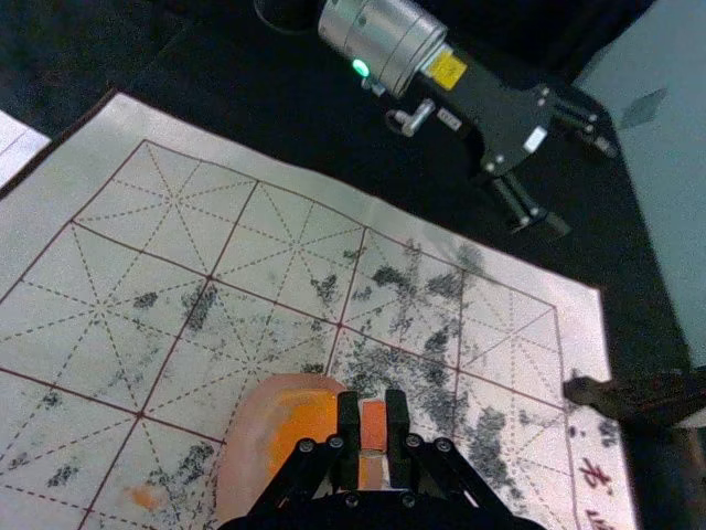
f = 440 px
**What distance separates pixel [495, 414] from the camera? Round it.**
approx. 32 centimetres

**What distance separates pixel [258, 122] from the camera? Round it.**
approx. 40 centimetres

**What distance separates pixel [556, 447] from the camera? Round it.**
approx. 32 centimetres

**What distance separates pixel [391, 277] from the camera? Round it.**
approx. 36 centimetres

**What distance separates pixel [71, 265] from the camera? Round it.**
approx. 28 centimetres

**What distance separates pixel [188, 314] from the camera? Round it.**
approx. 28 centimetres

